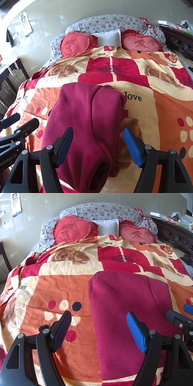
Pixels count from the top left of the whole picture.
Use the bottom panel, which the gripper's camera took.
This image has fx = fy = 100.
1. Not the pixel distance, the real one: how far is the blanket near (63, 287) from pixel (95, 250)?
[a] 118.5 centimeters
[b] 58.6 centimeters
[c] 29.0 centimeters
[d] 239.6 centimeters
[c]
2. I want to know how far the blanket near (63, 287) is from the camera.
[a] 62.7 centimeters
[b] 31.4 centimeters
[b]
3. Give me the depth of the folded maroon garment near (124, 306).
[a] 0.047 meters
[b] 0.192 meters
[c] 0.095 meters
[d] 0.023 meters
[b]
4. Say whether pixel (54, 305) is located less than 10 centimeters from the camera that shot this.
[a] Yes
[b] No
[b]
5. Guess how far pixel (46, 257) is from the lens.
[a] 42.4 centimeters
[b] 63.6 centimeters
[a]
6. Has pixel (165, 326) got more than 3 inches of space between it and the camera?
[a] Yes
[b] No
[a]
